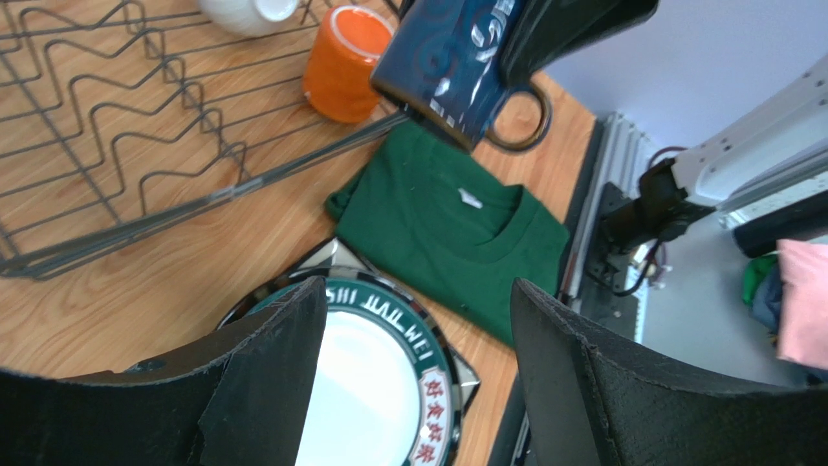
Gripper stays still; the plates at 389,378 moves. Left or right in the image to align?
Right.

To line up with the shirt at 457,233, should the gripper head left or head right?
Right.

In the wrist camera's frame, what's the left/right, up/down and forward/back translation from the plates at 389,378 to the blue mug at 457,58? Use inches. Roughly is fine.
Right by 2 inches, up by 8 inches and back by 8 inches.

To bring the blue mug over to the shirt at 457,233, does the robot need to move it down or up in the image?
Down.

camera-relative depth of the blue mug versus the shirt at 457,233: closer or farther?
Closer.

